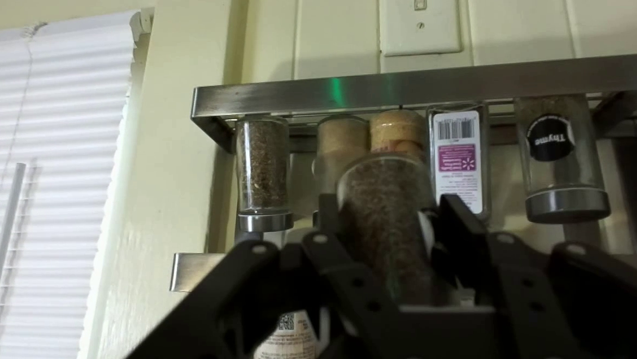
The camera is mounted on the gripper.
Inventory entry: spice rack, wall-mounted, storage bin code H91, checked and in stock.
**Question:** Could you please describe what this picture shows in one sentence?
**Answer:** A dark gripper holds a jar of brownish contents in front of a metal wall rack of spice containers, beside a window with white blinds.

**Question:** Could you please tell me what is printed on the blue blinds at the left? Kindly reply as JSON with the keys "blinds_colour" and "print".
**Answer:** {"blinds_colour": "white, not blue", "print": "none visible"}

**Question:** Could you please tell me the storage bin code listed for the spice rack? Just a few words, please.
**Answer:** H91

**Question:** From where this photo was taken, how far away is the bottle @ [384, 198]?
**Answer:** 0.16 m.

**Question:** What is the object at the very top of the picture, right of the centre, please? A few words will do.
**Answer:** A light switch plate

